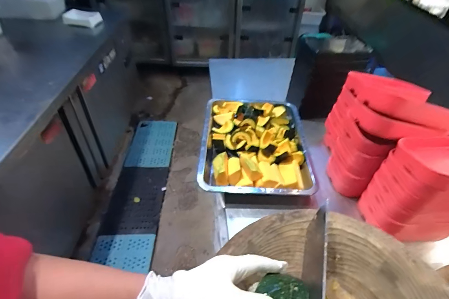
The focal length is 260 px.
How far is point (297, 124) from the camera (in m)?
0.681
